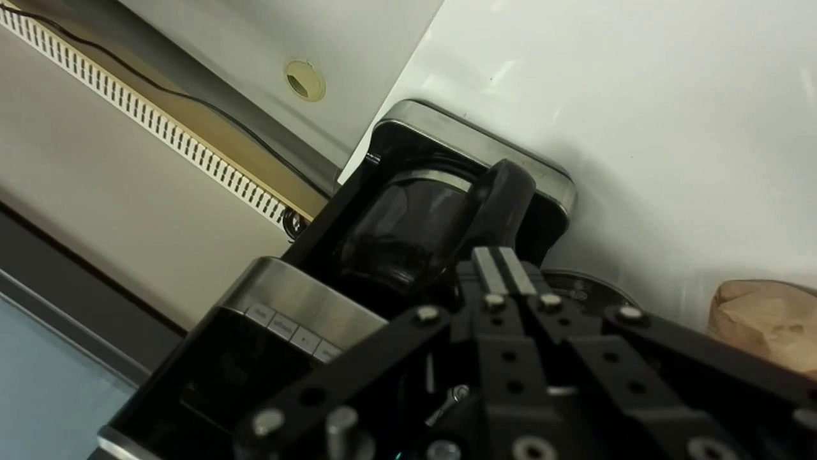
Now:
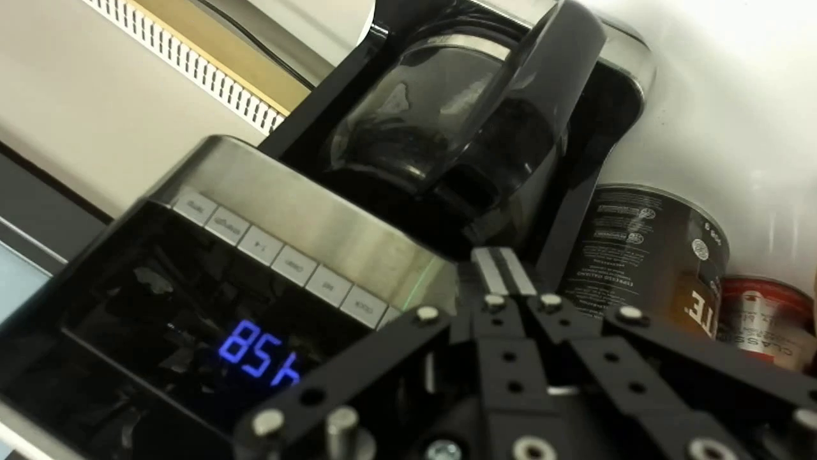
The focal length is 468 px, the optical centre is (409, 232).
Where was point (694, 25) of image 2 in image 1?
[599, 166]
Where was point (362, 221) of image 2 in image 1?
[372, 320]
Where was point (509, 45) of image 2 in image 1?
[470, 179]
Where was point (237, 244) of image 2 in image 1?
[290, 339]
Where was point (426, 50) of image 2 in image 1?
[410, 181]
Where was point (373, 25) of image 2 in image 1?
[368, 154]
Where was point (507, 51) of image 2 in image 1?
[469, 185]
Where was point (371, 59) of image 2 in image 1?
[366, 180]
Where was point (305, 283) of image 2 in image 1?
hidden
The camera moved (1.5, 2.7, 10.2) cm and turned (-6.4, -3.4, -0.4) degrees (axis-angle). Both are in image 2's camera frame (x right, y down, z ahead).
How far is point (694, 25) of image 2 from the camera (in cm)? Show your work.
In image 1: (599, 166)
Lens distortion: small
With the camera's turn undone = (599, 166) rotated by (6.4, 3.4, 0.4) degrees = (638, 111)
Disparity in y = 111 - 25 = 86 px
Pixels from centre = 111 - 232 = -121 px
Depth = (focal length * move down - pixels from centre * move ahead) / disparity = (468 * 2.7 - (-121) * 10.2) / 86 = (1263.6 - (-1234.2)) / 86 = 2497.8 / 86 = 29.0 cm
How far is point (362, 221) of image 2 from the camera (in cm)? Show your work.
In image 1: (372, 320)
Lens distortion: small
With the camera's turn undone = (372, 320) rotated by (6.4, 3.4, 0.4) degrees = (400, 266)
Disparity in y = 266 - 221 = 45 px
Pixels from centre = 266 - 232 = 34 px
Depth = (focal length * move down - pixels from centre * move ahead) / disparity = (468 * 2.7 - 34 * 10.2) / 45 = (1263.6 - 346.8) / 45 = 916.8 / 45 = 20.4 cm
